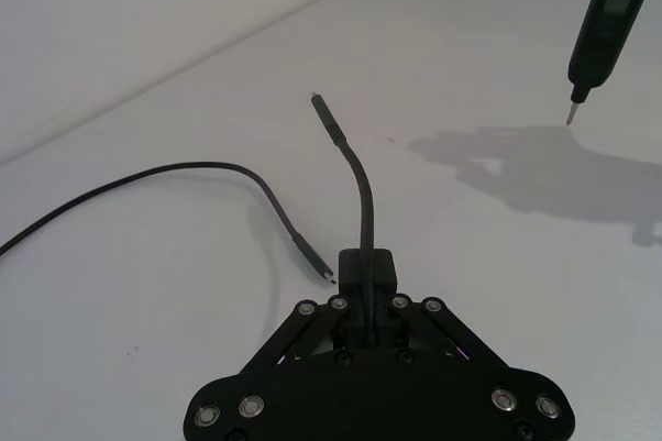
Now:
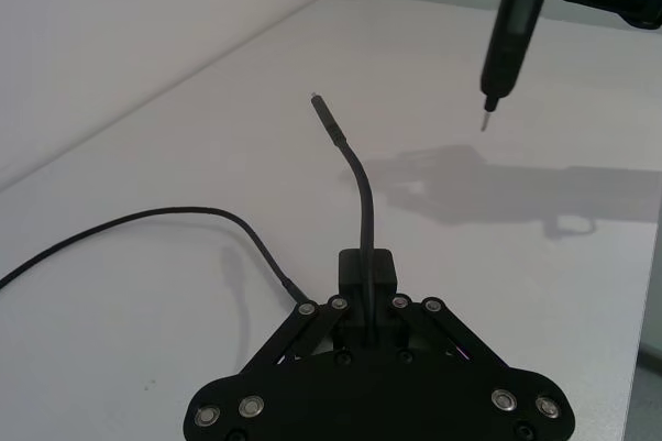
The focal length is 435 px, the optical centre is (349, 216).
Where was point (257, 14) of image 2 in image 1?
out of view
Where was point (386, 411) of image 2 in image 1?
on the gripper
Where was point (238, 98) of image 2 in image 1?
[286, 65]
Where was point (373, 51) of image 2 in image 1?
[439, 20]
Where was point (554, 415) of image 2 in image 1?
on the gripper
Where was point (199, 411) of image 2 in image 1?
on the gripper
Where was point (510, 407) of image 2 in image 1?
on the gripper
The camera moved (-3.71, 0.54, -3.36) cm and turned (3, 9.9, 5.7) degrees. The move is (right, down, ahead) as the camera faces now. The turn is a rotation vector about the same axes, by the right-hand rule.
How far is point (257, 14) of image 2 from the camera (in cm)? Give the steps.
Same point in image 1: out of view, so can't triangulate
Depth by eye ≈ 63.0 cm
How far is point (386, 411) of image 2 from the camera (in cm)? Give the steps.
Same point in image 1: it moves with the camera, so can't triangulate
Depth by eye ≈ 9.6 cm
